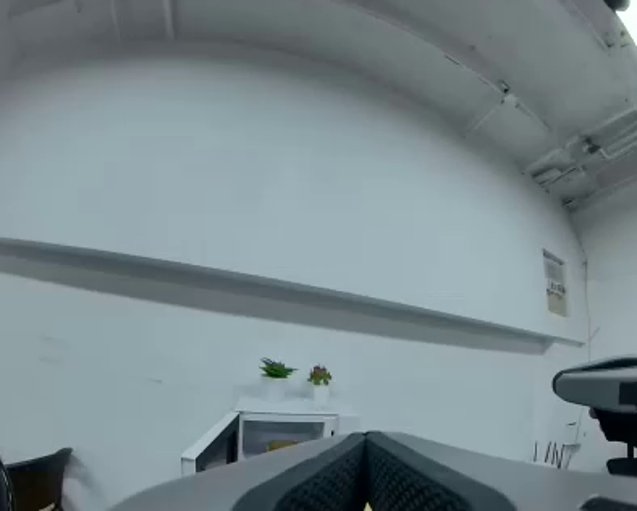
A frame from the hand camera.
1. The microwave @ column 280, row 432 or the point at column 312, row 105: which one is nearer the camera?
Closer: the microwave @ column 280, row 432
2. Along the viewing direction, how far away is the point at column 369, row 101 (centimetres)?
That's 157 cm.
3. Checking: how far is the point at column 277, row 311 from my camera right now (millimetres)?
Close to 1138 mm.
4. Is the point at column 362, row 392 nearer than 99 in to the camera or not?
yes
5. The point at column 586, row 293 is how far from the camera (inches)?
I'd estimate 67 in.
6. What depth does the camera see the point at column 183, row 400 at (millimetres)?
The depth is 907 mm.
